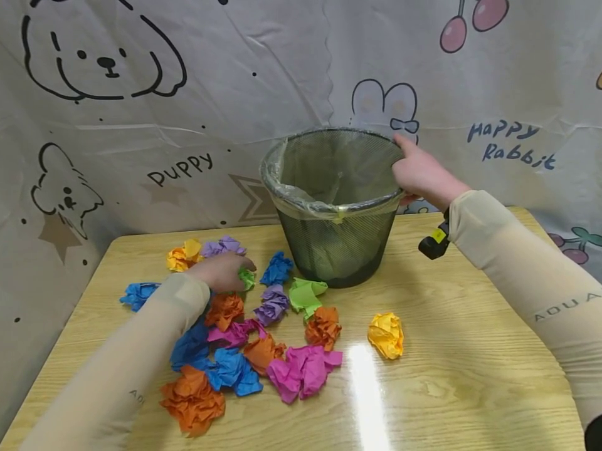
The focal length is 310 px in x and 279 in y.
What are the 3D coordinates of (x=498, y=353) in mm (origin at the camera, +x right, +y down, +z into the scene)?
(327, 236, 494)

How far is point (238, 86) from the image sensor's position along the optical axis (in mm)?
515

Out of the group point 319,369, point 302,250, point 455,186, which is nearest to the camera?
point 455,186

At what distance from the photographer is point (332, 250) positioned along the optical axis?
525mm

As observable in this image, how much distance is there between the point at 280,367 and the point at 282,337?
0.081 metres

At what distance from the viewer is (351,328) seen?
1.809ft

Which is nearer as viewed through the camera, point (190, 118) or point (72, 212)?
point (190, 118)

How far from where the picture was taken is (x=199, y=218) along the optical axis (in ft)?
2.466

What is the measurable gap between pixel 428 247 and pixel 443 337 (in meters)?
0.243

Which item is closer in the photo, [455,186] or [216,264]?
[455,186]

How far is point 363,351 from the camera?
51.9cm

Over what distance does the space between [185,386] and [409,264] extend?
46.8cm

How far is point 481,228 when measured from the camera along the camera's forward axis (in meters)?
0.328

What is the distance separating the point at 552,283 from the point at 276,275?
0.440 metres

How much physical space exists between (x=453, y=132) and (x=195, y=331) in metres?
0.609

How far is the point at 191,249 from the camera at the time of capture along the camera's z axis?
0.658m

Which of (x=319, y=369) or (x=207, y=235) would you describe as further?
(x=207, y=235)

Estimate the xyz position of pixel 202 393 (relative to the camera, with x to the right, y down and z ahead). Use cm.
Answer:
(-14.7, 28.2, 48.2)

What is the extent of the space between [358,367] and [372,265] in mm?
215

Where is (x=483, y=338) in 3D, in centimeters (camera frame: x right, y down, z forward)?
(31.2, 21.6, 51.4)

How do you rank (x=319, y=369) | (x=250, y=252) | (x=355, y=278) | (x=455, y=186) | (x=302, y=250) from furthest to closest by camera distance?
1. (x=250, y=252)
2. (x=355, y=278)
3. (x=302, y=250)
4. (x=319, y=369)
5. (x=455, y=186)

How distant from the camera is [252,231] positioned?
75.2 cm

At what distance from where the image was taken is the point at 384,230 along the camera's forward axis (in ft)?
1.813
